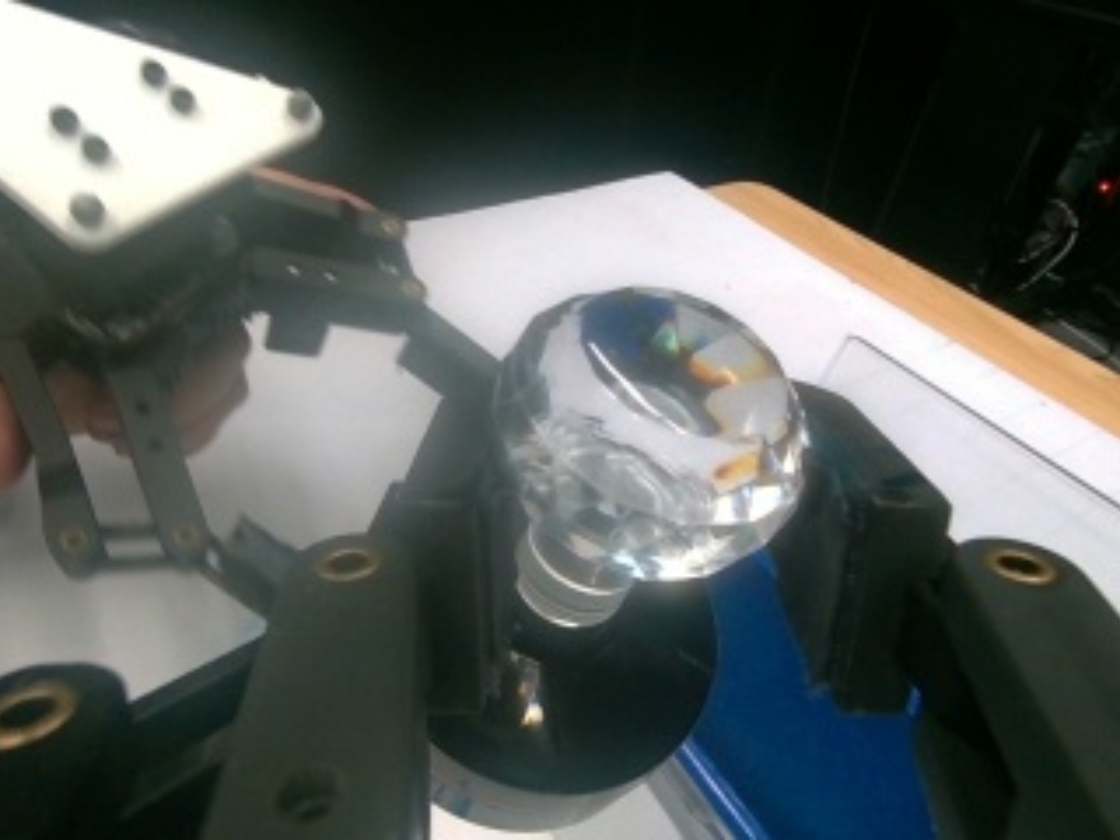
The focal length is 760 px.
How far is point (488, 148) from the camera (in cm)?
125.5
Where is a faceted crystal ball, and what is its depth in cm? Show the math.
Location: (624, 407)
Endpoints: (517, 469), (804, 428)
Apparent size = √((804 - 517)² + (469 - 428)²) = 290 px
Physical size ≈ 3.3 cm
Distance from the camera = focal length · physical size / apparent size = 760 · 3.3 / 290 = 8.6 cm
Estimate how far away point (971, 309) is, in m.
0.516
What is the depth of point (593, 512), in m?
0.079
